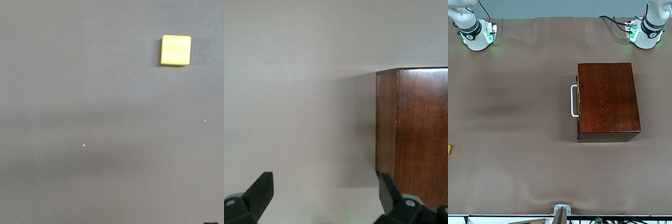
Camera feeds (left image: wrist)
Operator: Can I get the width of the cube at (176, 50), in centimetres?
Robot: ~5.3 centimetres.
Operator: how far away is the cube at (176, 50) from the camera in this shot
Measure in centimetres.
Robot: ~52.6 centimetres.
